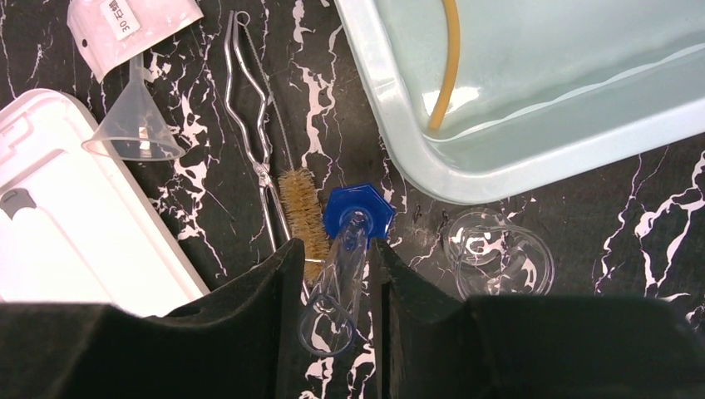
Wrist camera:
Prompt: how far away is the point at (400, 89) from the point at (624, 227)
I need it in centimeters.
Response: 24.5 cm

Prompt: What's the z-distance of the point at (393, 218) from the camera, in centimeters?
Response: 28.1 cm

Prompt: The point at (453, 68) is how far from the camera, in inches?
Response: 10.0 in

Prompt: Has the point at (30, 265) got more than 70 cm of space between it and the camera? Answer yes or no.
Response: No

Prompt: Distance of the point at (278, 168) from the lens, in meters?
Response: 0.282 m

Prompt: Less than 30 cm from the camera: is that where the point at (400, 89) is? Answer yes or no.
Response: Yes

